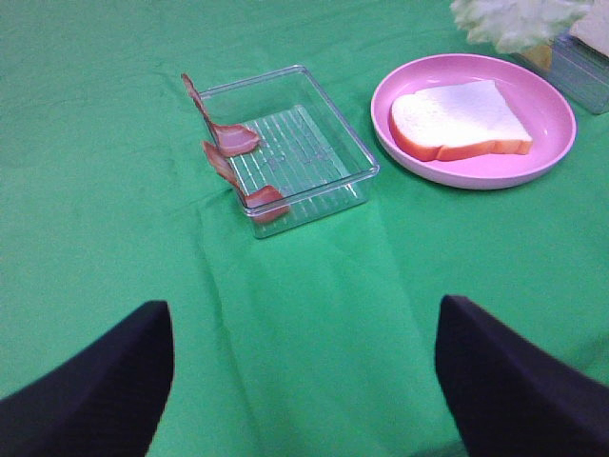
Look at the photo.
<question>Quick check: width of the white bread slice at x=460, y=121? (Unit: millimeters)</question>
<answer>132 millimeters.</answer>
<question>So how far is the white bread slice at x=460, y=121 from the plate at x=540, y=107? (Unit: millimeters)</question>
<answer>104 millimeters.</answer>
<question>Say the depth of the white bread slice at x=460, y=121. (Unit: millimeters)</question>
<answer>505 millimeters.</answer>
